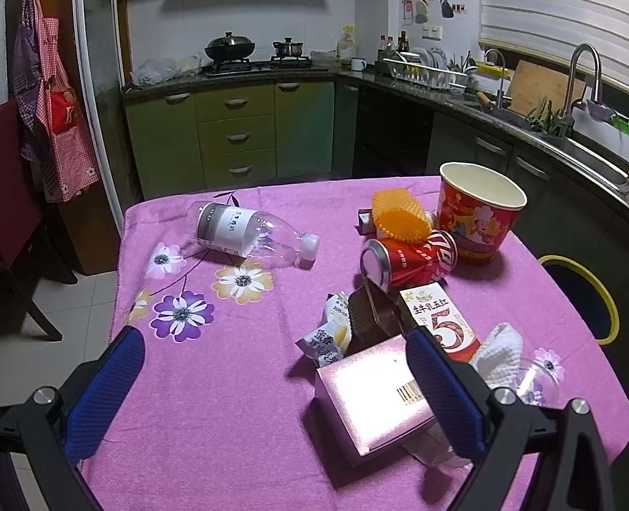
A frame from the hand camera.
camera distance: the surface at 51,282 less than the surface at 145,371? no
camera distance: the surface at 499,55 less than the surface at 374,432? no
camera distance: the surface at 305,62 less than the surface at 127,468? no
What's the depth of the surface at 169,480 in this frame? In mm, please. around 180 millimeters
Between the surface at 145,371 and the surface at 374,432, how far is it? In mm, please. around 215 millimeters
